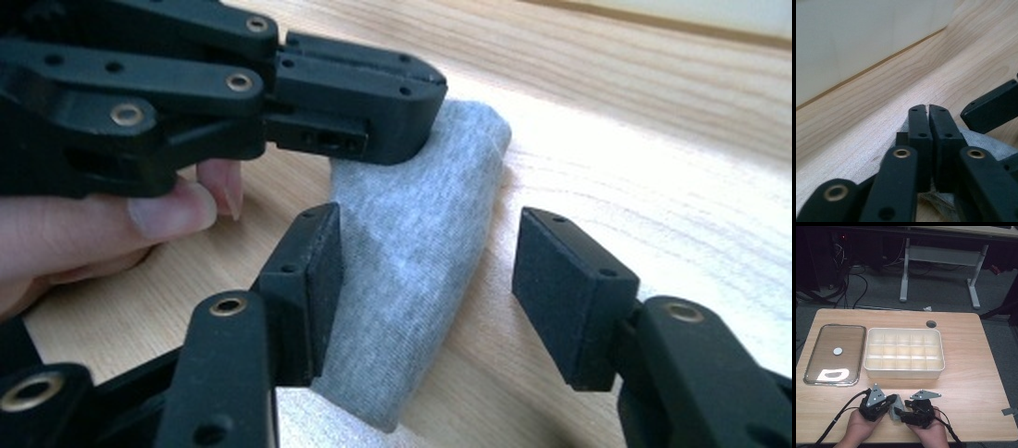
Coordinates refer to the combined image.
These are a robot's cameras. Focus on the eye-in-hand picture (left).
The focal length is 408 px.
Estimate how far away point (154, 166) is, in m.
0.080
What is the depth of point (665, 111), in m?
0.122
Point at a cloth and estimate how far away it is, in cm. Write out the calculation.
Location: (419, 215)
Endpoints: (356, 417), (420, 152)
Size in pixels = √((420 − 356)² + (417 − 152)²) = 273 px
True size ≈ 5.9 cm
Depth = focal length × true size ÷ size in pixels = 408 × 5.9 ÷ 273 = 8.8 cm
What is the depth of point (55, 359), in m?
0.146
